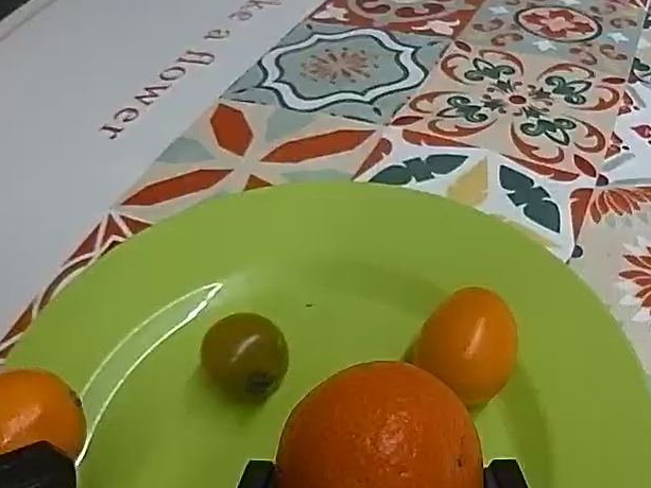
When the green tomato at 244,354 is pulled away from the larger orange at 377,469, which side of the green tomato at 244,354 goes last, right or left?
Right
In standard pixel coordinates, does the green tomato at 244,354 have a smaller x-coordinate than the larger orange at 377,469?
Yes
